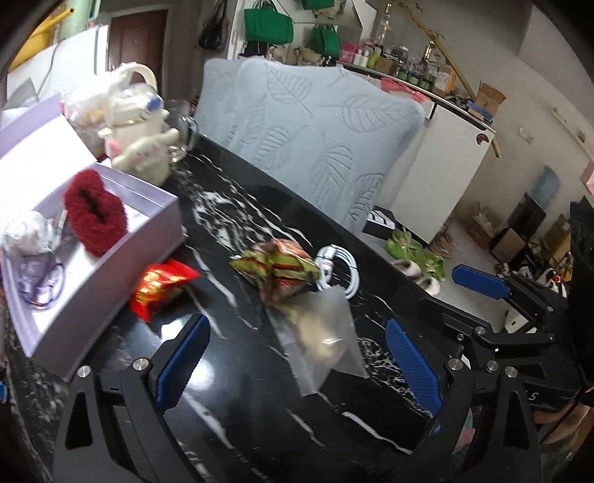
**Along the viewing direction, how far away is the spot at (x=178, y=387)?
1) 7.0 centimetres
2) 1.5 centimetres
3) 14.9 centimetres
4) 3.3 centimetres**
1

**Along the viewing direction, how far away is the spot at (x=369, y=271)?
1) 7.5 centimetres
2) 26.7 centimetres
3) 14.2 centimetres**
2

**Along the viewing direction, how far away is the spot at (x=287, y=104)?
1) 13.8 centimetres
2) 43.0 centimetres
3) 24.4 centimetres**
2

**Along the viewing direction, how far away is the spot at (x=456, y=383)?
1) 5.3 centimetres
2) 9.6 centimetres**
1

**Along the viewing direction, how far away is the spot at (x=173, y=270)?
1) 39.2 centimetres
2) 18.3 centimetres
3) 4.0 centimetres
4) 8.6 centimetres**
2

